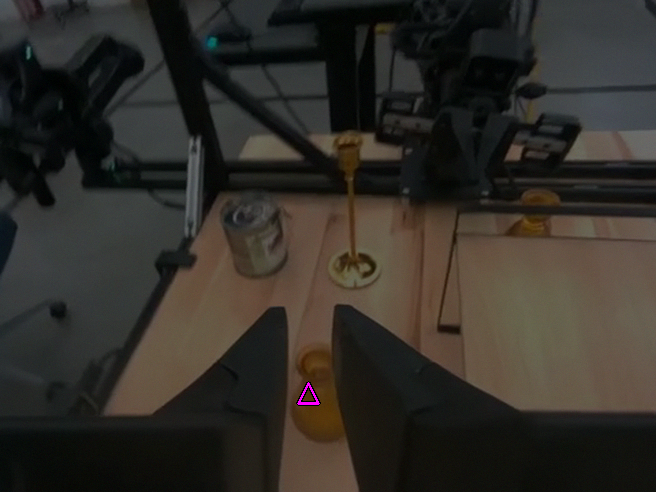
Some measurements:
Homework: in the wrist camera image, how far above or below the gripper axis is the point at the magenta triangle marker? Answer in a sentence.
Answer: The end-effector-frame vertical offset from the gripper line to the point at the magenta triangle marker comes out to 22.4 centimetres down.
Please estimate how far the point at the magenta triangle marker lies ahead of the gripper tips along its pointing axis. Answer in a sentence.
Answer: Along the tool axis, the point at the magenta triangle marker sits beyond the tool tip by 25.1 centimetres.
